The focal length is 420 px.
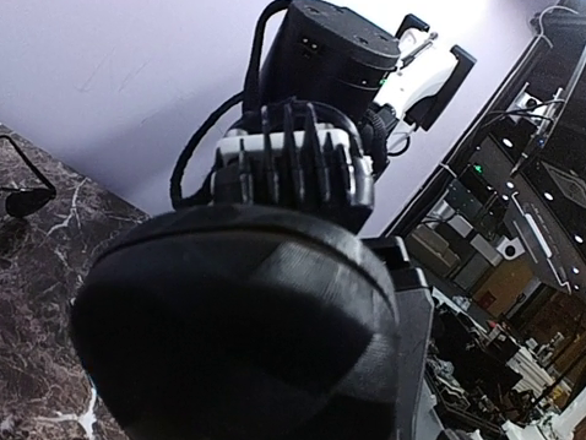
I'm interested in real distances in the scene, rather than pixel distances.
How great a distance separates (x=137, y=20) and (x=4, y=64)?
0.251 m

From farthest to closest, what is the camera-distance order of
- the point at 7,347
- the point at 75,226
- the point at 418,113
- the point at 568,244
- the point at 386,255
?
the point at 568,244, the point at 75,226, the point at 418,113, the point at 7,347, the point at 386,255

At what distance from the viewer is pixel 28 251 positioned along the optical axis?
374mm

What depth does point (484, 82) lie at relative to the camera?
2.378ft

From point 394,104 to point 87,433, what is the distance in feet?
1.125

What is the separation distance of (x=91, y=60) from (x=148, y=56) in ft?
0.322

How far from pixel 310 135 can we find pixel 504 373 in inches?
146.30

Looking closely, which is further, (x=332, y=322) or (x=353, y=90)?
(x=353, y=90)

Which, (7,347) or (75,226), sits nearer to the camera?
(7,347)

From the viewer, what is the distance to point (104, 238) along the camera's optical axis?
50.0 centimetres

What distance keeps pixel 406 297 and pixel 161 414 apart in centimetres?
10.6

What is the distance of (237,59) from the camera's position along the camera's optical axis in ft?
2.122

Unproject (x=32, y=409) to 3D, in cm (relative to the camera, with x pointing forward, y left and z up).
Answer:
(24.1, 18.7, -13.7)

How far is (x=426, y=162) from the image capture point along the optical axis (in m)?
0.770

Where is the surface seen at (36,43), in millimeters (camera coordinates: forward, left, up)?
(570, 422, 303)

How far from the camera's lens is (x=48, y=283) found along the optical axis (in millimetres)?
360

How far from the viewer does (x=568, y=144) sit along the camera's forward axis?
163.54 inches

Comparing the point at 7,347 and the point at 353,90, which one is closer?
the point at 353,90

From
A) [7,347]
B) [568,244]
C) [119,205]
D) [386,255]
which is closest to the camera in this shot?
[386,255]

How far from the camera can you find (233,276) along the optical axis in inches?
2.44

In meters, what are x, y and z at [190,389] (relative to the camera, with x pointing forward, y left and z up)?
(0.065, 0.017, -0.028)

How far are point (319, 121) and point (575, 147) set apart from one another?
515.3 cm

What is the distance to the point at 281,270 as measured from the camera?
6.2cm
